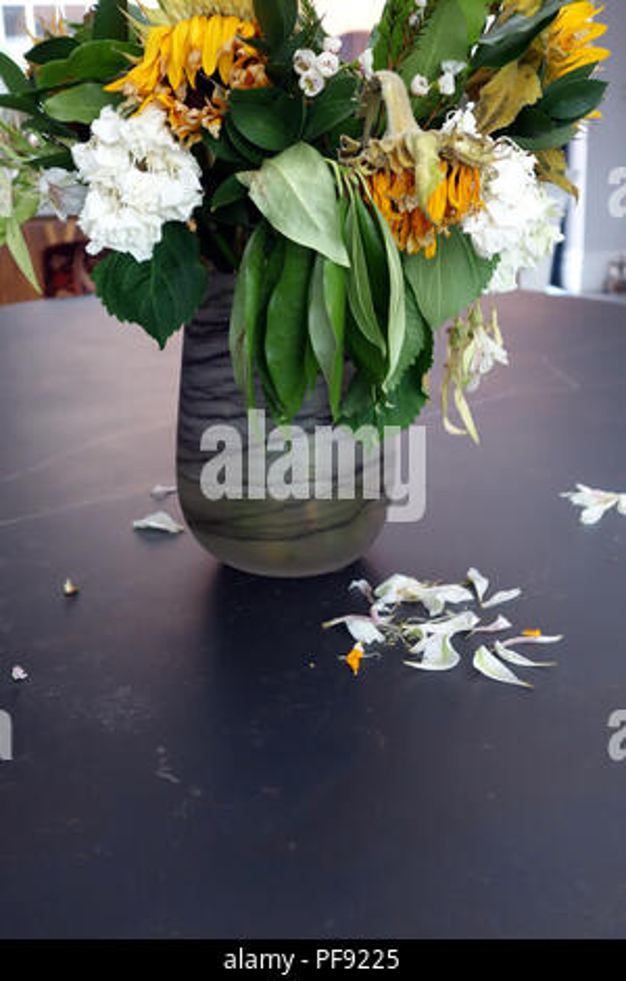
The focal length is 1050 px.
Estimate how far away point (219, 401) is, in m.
0.840
